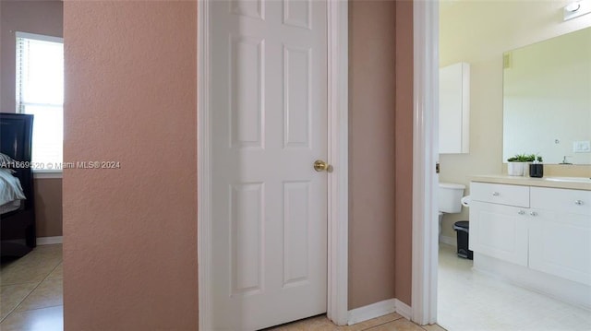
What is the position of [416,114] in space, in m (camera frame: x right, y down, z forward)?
(0.70, -0.30, 1.69)

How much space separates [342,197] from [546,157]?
2053mm

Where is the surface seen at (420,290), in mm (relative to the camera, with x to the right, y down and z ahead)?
(724, 726, 1679)

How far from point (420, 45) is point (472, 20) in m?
2.06

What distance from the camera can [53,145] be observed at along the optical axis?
330cm

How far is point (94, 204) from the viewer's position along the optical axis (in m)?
1.26

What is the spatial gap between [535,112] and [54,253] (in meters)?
4.78

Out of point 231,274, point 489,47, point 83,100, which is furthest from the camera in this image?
point 489,47

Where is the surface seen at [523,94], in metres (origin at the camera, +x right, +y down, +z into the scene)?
(2.09, -0.65, 2.66)

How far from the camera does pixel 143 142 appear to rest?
1326 millimetres

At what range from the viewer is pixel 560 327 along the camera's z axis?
5.51 feet

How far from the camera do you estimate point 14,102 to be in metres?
3.13

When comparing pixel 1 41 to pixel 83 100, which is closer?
pixel 83 100

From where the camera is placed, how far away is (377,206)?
5.95ft

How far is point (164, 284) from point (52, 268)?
74.9 inches

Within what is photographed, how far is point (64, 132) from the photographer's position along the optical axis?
121 cm

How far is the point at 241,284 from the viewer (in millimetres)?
1548

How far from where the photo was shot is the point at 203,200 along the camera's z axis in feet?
4.63

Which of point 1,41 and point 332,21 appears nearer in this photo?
point 332,21

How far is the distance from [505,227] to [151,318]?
2.53 meters

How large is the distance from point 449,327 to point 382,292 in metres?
0.39

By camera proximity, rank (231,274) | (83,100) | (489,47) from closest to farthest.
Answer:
(83,100), (231,274), (489,47)

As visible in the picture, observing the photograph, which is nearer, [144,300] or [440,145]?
[144,300]
